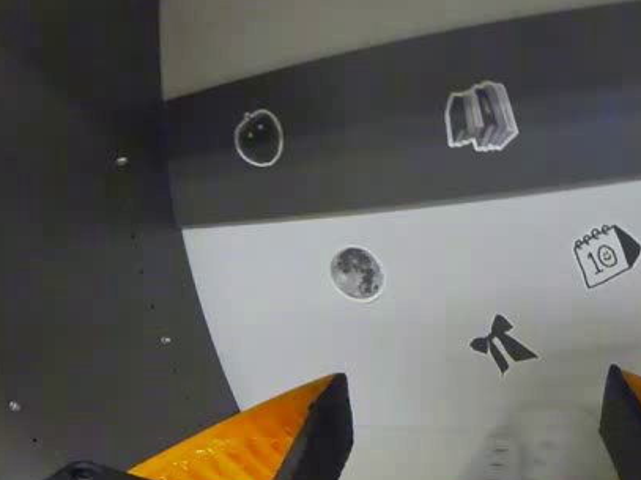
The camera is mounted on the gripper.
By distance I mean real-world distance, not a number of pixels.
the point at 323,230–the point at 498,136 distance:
0.14 meters
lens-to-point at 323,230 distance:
0.35 meters
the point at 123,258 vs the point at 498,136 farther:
the point at 123,258
